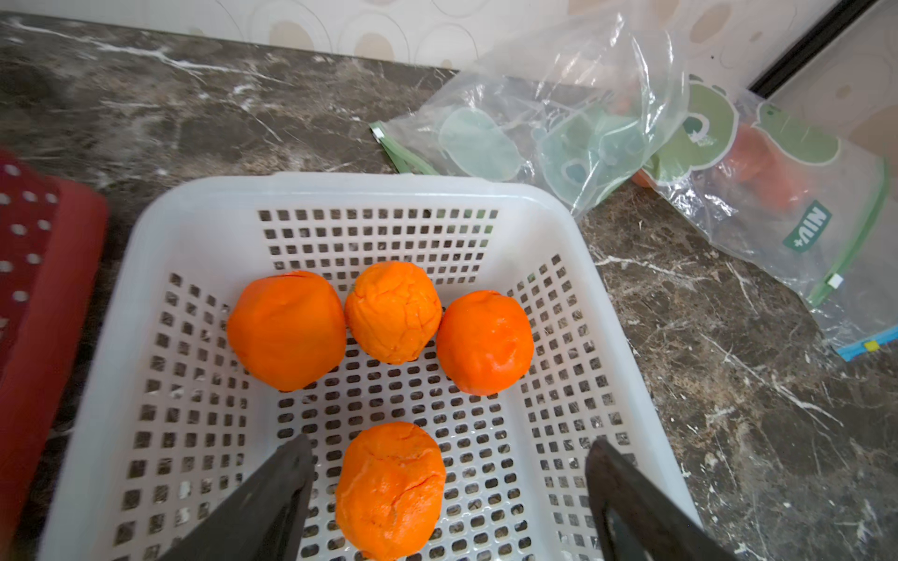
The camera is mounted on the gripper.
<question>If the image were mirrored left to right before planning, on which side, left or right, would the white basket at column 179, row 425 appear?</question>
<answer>right</answer>
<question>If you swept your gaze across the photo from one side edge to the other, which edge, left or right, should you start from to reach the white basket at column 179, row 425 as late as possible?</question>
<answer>right</answer>
